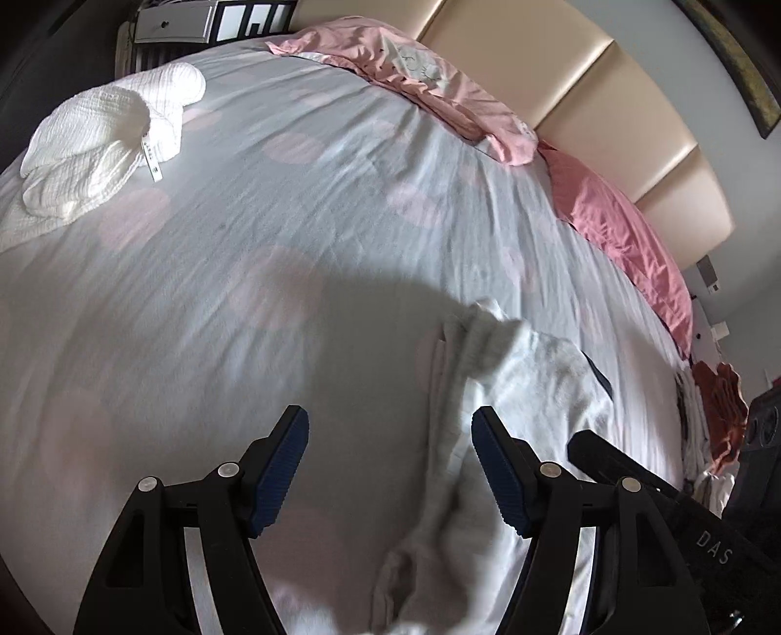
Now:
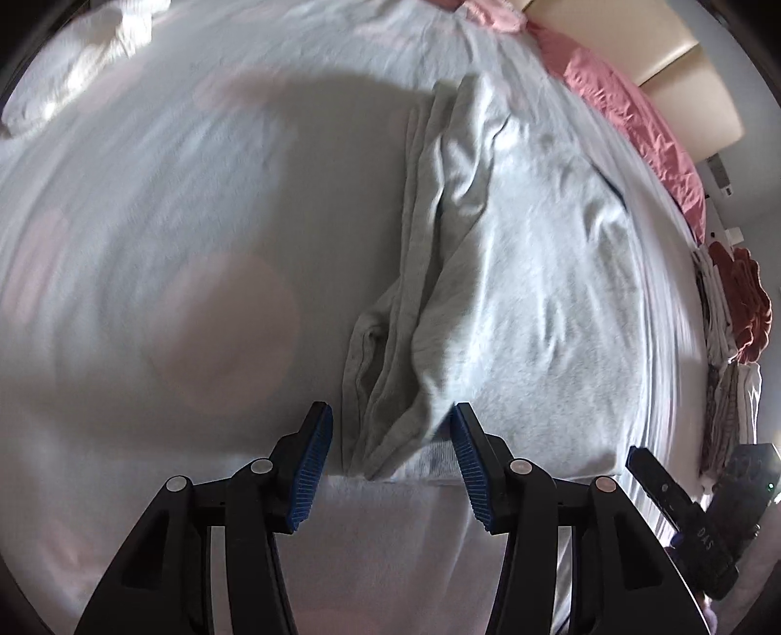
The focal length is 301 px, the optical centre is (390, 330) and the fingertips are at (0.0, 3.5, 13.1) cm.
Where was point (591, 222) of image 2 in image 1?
[576, 421]
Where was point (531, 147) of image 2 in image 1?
[536, 357]
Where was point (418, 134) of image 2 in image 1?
[444, 377]
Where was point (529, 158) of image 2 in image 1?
[531, 371]
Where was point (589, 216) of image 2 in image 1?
[575, 416]
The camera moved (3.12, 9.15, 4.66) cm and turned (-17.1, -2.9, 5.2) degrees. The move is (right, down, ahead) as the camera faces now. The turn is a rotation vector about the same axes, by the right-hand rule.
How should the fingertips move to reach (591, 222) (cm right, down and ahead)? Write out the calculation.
In image 1: (576, 421)
Lens distortion: too large to triangulate
Estimated depth ≈ 18.8 cm
Right of the camera ≈ 16.0 cm
Down from the camera ≈ -8.6 cm
From the fingertips = (right, down, depth) − fingertips = (16.0, -8.6, 18.8) − (0.0, 3.5, 13.1) = (16.0, -12.1, 5.7) cm
Between the fingers? no
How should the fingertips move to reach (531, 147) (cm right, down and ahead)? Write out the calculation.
In image 1: (536, 357)
Lens distortion: too large to triangulate
Estimated depth ≈ 18.3 cm
Right of the camera ≈ 10.9 cm
Down from the camera ≈ -14.2 cm
From the fingertips = (right, down, depth) − fingertips = (10.9, -14.2, 18.3) − (0.0, 3.5, 13.1) = (10.9, -17.7, 5.2) cm
Between the fingers? no
